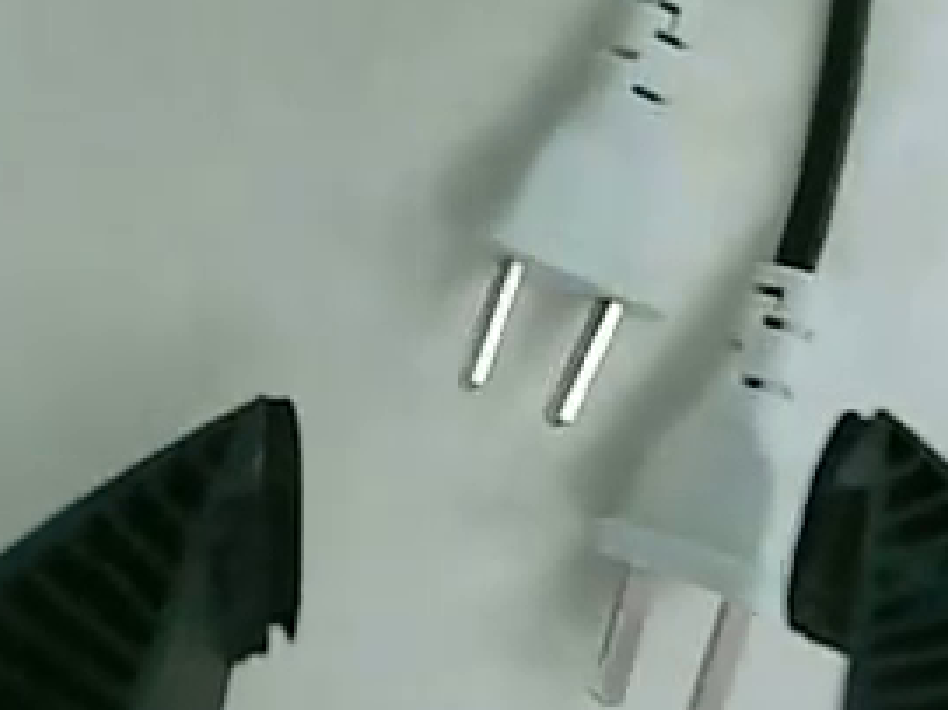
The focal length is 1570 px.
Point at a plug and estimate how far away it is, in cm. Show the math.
Pixel: (606, 225)
Opposite edges: (532, 161), (695, 249)
Apparent span = √((695 − 532)² + (249 − 161)²) = 185 px
True span ≈ 2.2 cm
Depth = focal length × true span ÷ apparent span = 1570 × 2.2 ÷ 185 = 18.7 cm
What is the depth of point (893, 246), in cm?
18.3
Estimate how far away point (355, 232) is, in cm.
18.7
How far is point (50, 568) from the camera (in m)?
0.11
